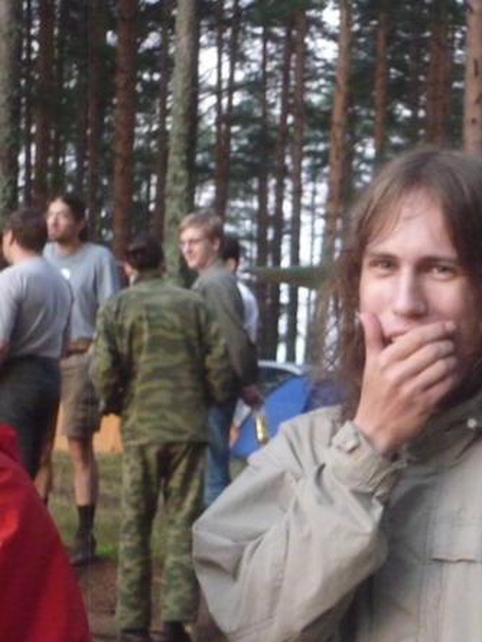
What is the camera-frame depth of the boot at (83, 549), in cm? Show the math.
Opposite edges: (85, 537), (85, 566)
True size across the view ≈ 14.4 cm
Size in pixels = 566 − 537 = 29 px
Focal length ≈ 2480 px
Depth = focal length × true size ÷ size in pixels = 2480 × 14.4 ÷ 29 = 1231.4 cm
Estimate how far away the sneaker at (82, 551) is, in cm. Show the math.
Opposite edges: (87, 536), (87, 565)
True size across the view ≈ 14.1 cm
Size in pixels = 565 − 536 = 29 px
Depth = focal length × true size ÷ size in pixels = 2480 × 14.1 ÷ 29 = 1205.8 cm
